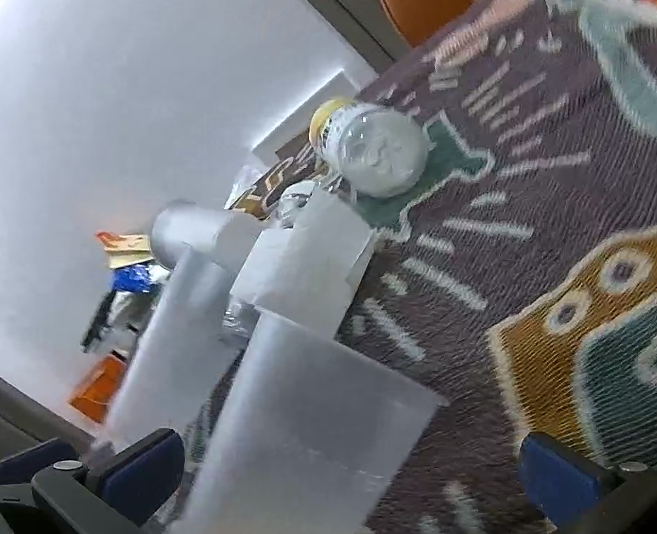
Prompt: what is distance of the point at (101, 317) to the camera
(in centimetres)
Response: 221.4 cm

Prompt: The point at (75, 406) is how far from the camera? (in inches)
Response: 104.0 in

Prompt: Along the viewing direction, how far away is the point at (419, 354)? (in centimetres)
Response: 25.8 cm

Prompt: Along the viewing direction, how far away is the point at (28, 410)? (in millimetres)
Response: 2493 mm

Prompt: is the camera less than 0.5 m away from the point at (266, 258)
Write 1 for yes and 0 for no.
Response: 1

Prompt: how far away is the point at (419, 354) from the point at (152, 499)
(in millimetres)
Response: 170 mm

